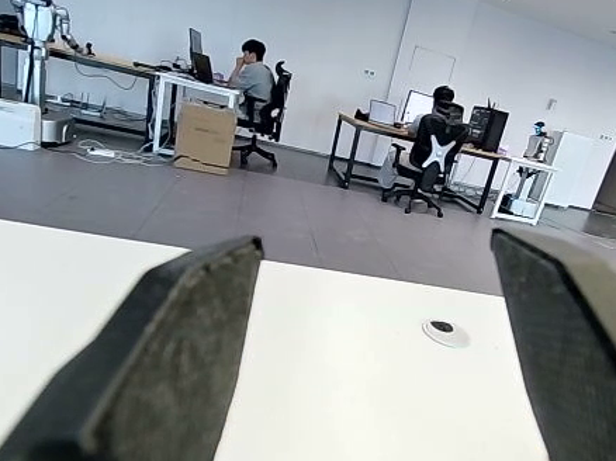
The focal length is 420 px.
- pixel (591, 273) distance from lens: 6.3 centimetres
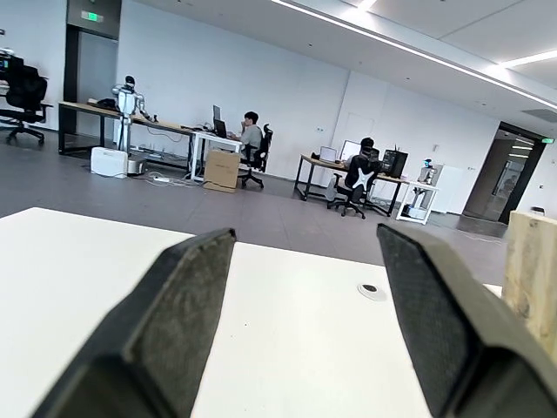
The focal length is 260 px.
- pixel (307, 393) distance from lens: 29.8 centimetres
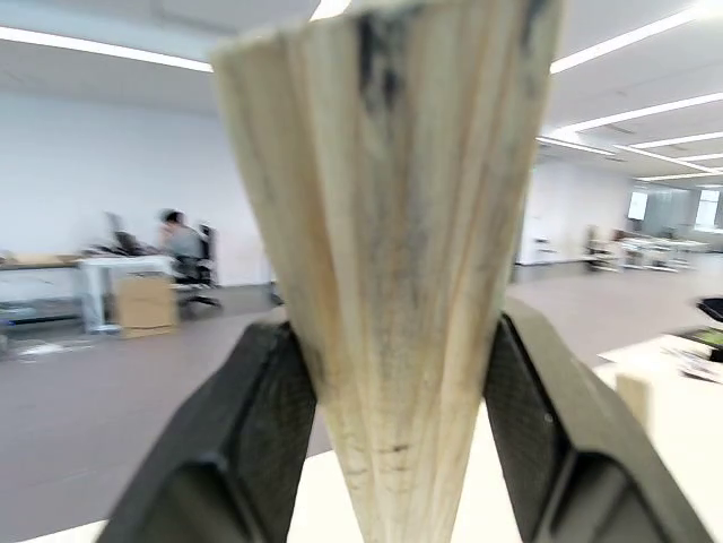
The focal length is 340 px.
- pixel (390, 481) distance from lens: 9.0 centimetres
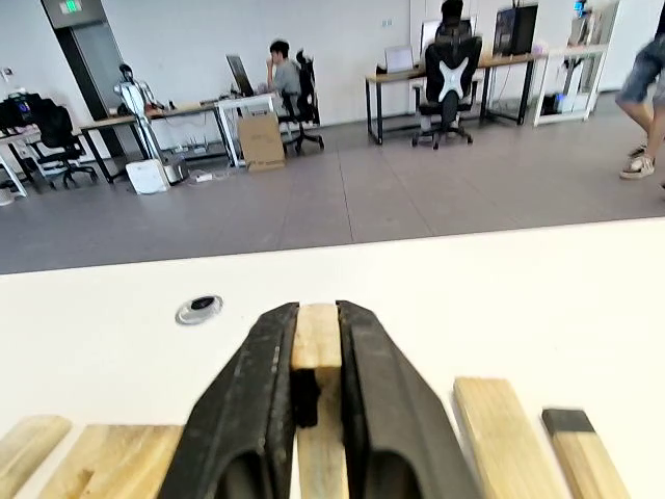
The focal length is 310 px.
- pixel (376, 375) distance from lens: 6.2 centimetres
